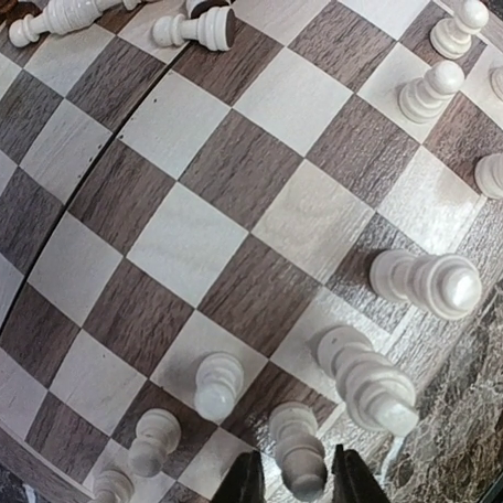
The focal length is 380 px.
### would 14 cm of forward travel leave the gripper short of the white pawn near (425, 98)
No

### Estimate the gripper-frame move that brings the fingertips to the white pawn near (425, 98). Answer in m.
right: 0.042 / up: 0.092 / forward: 0.062

